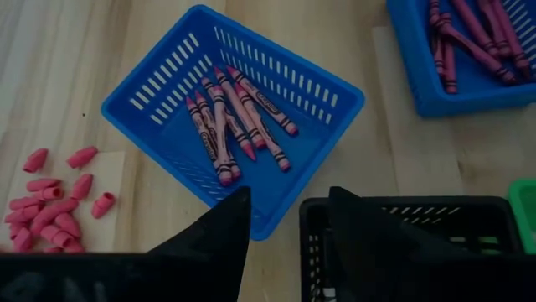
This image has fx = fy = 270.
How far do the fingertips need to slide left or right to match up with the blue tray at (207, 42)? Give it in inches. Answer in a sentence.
With respect to the gripper tips, the lateral displacement of the blue tray at (207, 42) is 2.5 inches to the left.
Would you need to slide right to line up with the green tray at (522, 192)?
Yes.
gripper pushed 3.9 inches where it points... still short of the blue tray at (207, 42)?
Yes.
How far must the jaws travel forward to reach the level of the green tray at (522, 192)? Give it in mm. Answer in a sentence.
To be level with the green tray at (522, 192), the gripper must still advance 33 millimetres.
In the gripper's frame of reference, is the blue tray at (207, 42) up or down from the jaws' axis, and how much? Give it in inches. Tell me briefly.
The gripper should go 2.6 inches up.
